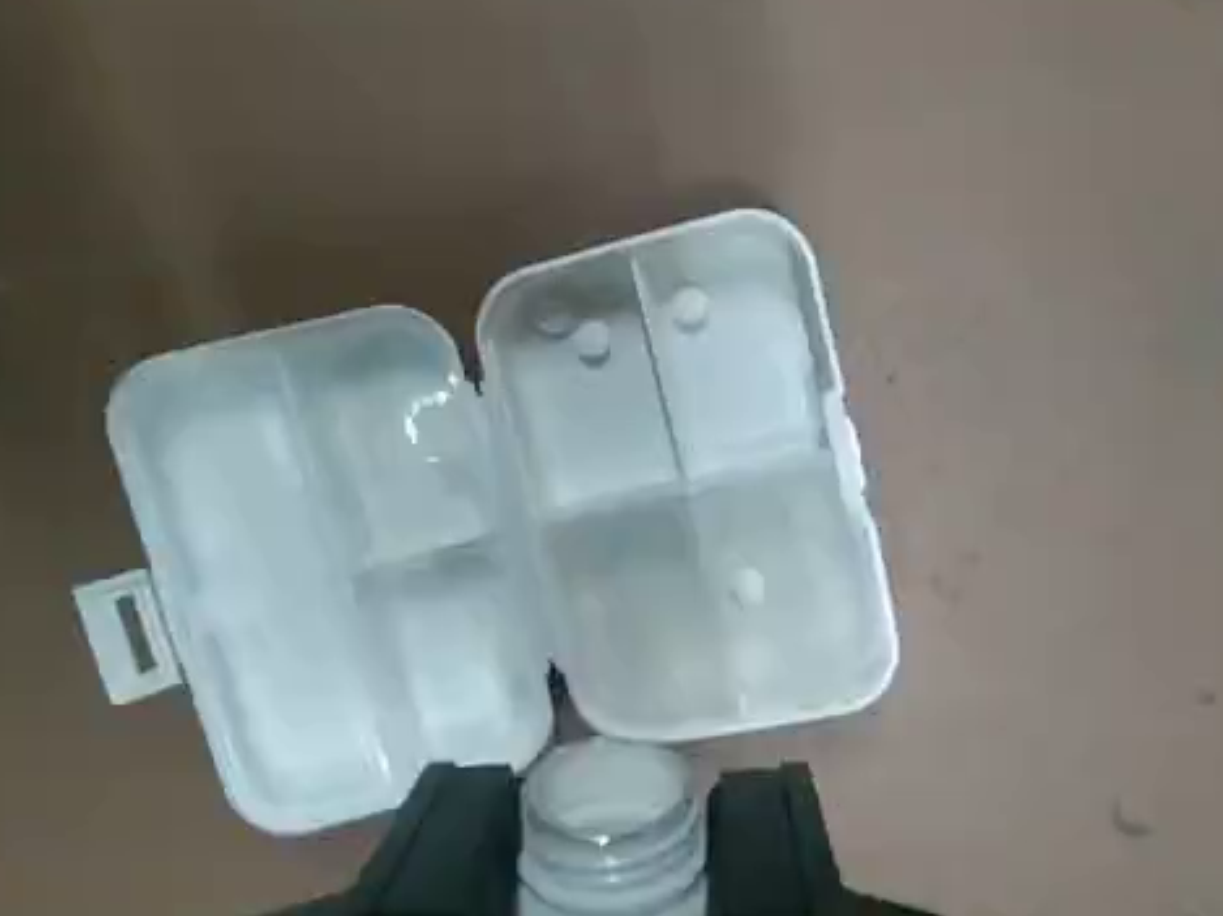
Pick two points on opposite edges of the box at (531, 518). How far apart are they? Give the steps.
True size ≈ 16.3 cm
Edges: (81, 617), (858, 448)
Size in pixels = √((858 − 81)² + (617 − 448)²) = 795 px
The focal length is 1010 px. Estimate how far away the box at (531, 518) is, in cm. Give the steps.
Distance = focal length × true size ÷ size in pixels = 1010 × 16.3 ÷ 795 = 20.7 cm
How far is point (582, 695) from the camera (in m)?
0.231
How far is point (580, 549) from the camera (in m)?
0.225
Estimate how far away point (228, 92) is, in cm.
22.5
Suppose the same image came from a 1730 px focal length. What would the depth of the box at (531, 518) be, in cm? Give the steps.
Distance = focal length × true size ÷ size in pixels = 1730 × 16.3 ÷ 795 = 35.5 cm
